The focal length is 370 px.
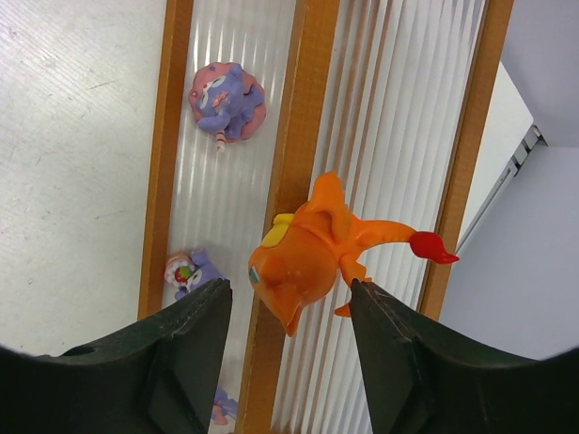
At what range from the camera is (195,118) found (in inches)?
11.36

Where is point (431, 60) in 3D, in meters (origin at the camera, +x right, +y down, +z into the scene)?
(0.084, -0.092, 0.216)

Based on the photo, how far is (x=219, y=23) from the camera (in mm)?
299

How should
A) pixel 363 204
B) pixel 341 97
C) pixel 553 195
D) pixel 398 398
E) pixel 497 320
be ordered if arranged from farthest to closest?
pixel 553 195 → pixel 497 320 → pixel 363 204 → pixel 341 97 → pixel 398 398

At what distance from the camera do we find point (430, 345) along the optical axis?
74 mm

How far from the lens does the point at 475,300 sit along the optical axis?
516mm

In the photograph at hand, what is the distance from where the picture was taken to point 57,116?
0.879 feet

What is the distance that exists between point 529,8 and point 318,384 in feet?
1.44

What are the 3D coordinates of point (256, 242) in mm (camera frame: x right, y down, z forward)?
(-32, 25, 357)

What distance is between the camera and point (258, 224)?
0.35 meters

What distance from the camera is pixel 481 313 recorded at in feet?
1.64

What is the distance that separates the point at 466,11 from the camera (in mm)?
221

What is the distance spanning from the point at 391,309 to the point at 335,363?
0.516 feet

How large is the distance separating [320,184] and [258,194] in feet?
0.63

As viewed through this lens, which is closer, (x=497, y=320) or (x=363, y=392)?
(x=363, y=392)

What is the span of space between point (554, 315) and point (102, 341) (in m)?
0.52

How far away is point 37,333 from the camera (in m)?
0.29

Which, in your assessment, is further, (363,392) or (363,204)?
(363,392)

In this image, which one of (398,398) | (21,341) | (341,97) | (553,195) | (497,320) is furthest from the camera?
(553,195)

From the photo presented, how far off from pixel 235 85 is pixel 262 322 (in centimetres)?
16.2

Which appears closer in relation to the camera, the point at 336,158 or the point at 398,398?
the point at 398,398

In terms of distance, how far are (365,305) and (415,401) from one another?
47 millimetres

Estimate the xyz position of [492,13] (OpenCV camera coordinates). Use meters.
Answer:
(0.126, -0.126, 0.226)
